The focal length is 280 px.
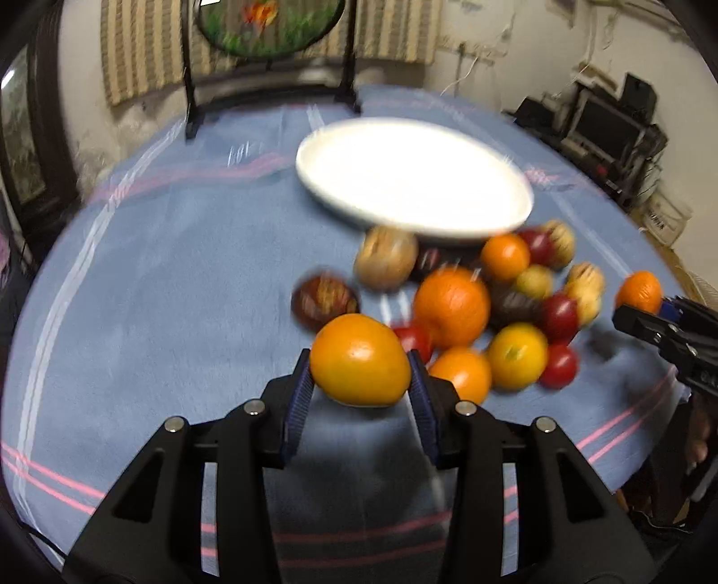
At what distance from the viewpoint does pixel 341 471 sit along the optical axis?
0.361 feet

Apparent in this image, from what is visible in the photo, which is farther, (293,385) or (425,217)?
(425,217)

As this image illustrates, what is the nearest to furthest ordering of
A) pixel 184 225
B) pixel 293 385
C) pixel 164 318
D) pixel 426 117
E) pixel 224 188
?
pixel 293 385 → pixel 164 318 → pixel 184 225 → pixel 224 188 → pixel 426 117

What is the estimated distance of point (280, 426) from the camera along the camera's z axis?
0.227 ft

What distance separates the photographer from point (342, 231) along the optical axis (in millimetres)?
226

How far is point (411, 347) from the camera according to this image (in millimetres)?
137

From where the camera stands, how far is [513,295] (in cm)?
15.0

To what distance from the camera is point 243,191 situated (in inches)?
10.34

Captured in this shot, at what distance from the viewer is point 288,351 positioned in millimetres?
155

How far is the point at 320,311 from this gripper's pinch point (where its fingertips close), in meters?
0.04

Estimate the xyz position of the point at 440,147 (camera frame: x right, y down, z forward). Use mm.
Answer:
(115, -194, 344)

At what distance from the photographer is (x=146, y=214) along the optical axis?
0.766 feet

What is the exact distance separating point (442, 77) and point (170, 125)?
3.867 ft

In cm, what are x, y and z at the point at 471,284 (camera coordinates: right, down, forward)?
(6.3, -0.1, 14.7)

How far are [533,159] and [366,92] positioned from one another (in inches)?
18.07

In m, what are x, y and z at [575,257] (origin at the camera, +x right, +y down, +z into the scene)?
(0.238, -0.030, 0.235)

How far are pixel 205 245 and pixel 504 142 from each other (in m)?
0.53

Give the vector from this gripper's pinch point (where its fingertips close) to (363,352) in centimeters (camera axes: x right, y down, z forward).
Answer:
(0.2, -1.1, -3.4)

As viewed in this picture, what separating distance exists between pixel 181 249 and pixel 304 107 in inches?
18.54

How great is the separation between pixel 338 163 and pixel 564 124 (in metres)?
1.72

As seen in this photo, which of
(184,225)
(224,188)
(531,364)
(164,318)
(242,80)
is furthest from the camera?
(242,80)

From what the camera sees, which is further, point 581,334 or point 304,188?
point 304,188

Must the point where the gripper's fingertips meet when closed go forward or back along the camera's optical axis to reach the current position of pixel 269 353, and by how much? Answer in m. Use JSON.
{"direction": "forward", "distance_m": 0.022}

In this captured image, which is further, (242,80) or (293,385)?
(242,80)

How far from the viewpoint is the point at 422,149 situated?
1.126 feet

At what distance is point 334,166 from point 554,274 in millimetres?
258

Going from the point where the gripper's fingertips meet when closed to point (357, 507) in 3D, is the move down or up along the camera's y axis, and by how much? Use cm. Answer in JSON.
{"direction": "down", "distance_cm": 6.7}
